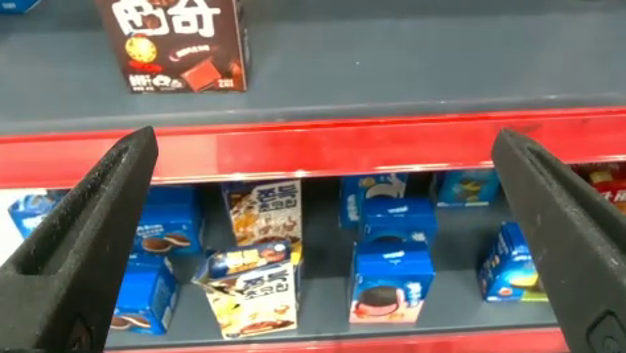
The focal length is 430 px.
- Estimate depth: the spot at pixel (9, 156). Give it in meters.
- Its depth is about 0.29 meters.
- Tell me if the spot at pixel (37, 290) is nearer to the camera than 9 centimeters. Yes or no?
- Yes
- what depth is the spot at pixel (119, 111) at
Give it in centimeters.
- Maybe 30 centimeters.
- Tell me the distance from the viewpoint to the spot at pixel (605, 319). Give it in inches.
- Around 3 inches.
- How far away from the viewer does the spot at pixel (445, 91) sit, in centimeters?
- Maybe 31 centimeters.
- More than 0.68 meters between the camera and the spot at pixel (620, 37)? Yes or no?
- No
